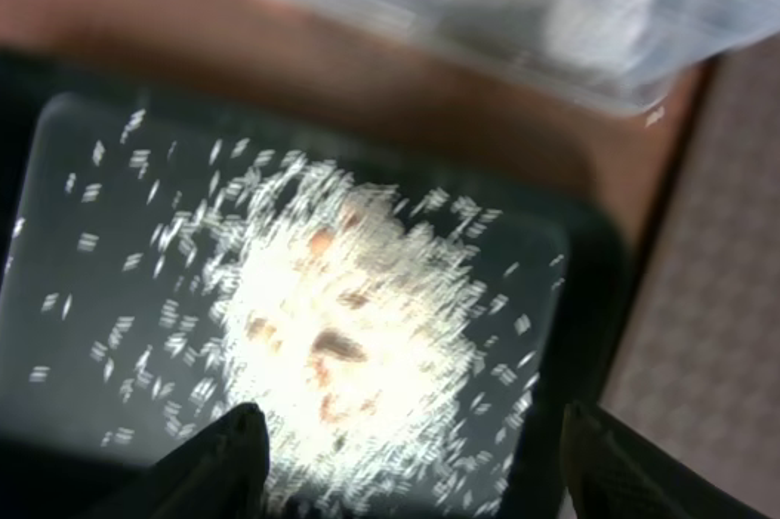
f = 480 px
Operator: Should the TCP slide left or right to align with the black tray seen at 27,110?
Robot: It's left for the black tray.
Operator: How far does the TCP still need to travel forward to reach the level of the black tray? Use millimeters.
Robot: I'd say 140mm.
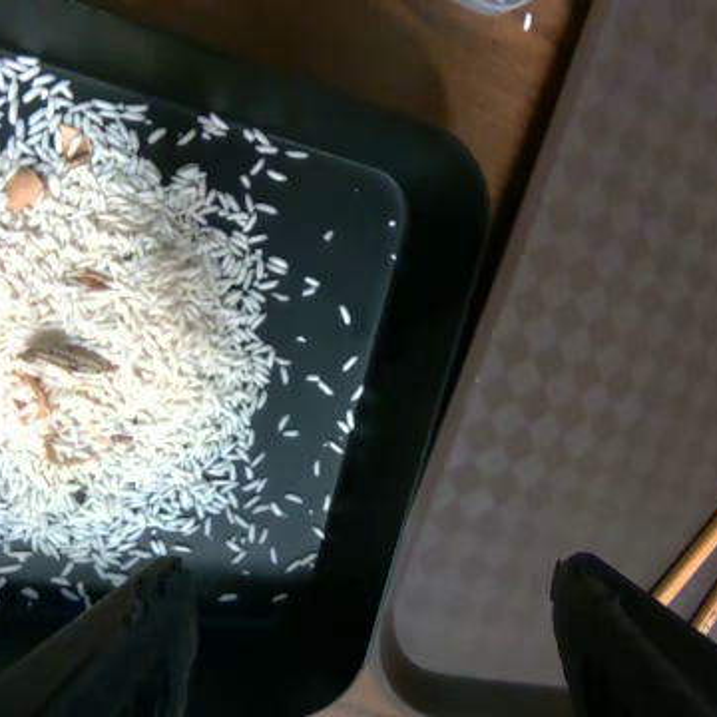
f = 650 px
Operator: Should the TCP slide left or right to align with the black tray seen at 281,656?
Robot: It's left for the black tray seen at 281,656.
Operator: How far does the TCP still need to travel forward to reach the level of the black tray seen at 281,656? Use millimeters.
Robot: I'd say 86mm.
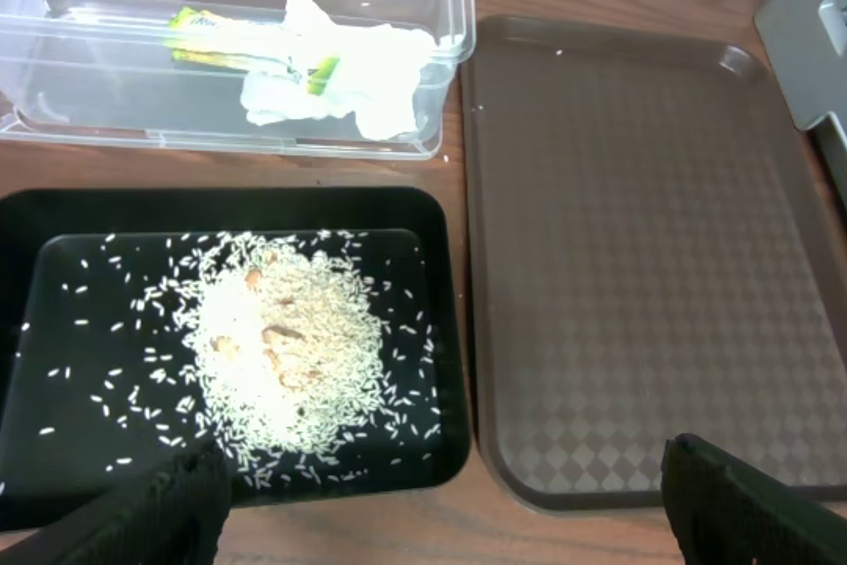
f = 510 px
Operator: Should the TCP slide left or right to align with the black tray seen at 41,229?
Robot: It's left for the black tray seen at 41,229.
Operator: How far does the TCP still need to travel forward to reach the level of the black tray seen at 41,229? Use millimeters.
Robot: I'd say 230mm.
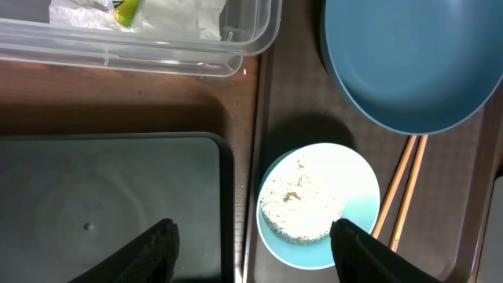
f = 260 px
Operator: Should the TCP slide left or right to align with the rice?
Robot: It's right for the rice.
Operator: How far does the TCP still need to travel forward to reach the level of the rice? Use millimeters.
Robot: I'd say 138mm.
